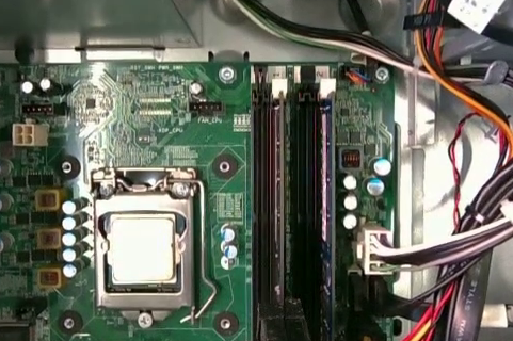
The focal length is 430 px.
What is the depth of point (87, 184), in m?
0.199
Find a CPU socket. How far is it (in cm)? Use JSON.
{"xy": [144, 249], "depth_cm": 19.4}
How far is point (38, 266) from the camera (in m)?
0.200
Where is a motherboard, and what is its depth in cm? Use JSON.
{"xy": [154, 108], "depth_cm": 20.0}
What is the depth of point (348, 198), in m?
0.188
